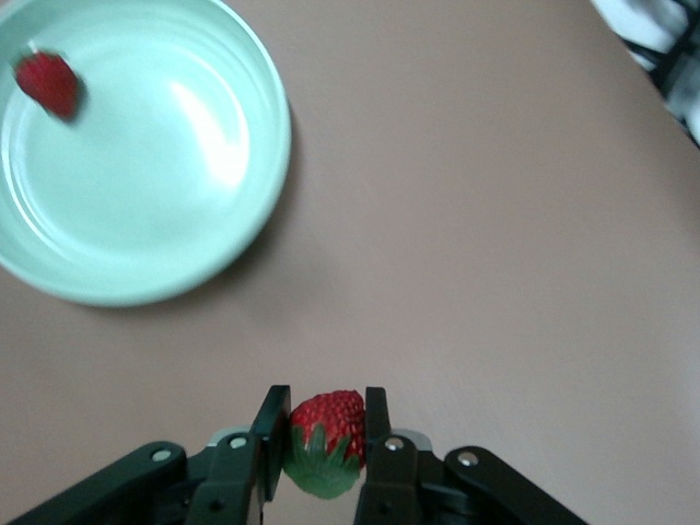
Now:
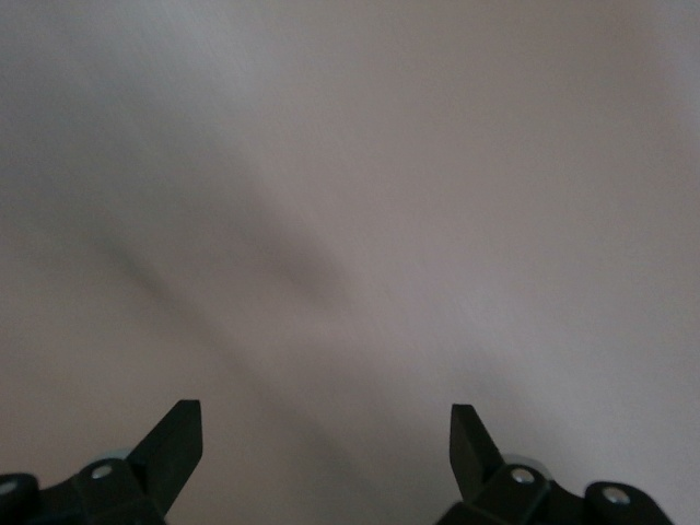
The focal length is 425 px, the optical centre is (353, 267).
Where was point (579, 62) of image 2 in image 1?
[625, 457]
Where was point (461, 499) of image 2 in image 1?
on the gripper
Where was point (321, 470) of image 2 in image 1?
out of view
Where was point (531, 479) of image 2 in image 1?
on the gripper
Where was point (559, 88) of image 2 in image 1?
[603, 480]
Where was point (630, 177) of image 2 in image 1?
out of view
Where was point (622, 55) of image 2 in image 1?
[670, 455]
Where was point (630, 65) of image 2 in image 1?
[678, 465]
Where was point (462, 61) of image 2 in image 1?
[509, 445]
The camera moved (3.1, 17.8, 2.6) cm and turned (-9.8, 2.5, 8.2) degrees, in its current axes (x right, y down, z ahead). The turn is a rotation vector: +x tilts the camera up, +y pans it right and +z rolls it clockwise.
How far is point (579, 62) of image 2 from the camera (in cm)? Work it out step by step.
Same point in image 1: (625, 457)
Lens distortion: small
Corrected for the turn = (625, 457) rotated by (9.8, -2.5, -8.2) degrees = (604, 336)
Shift in y = 336 − 62 = 274 px
Pixels from centre = 336 − 267 = 69 px
Depth = (focal length × move down − pixels from centre × move ahead) ÷ shift = (425 × 17.8 − 69 × 2.6) ÷ 274 = (7565 − 179.4) ÷ 274 = 7385.6 ÷ 274 = 27.0 cm
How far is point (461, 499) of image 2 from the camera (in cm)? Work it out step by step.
Same point in image 1: it moves with the camera, so can't triangulate
Depth by eye ≈ 28.6 cm
